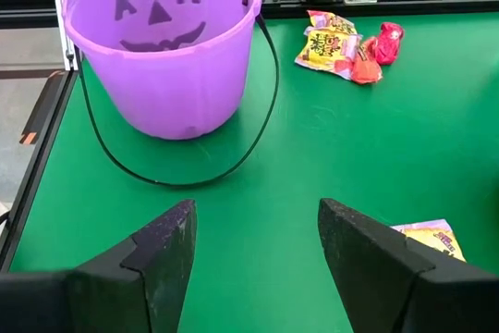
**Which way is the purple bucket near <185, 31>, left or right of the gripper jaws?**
left

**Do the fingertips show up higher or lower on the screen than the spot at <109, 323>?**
higher

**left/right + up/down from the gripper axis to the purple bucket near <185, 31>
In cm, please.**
6.5 centimetres left; 8.0 centimetres up

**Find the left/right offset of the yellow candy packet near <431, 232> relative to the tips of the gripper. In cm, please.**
17.9 centimetres right

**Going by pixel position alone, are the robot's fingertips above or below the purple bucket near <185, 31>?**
below

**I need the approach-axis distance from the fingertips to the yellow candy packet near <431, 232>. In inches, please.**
5.6 inches

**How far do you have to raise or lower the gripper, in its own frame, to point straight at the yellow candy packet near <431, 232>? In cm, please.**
10.2 centimetres down

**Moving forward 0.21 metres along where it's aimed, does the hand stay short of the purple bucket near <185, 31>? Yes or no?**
yes

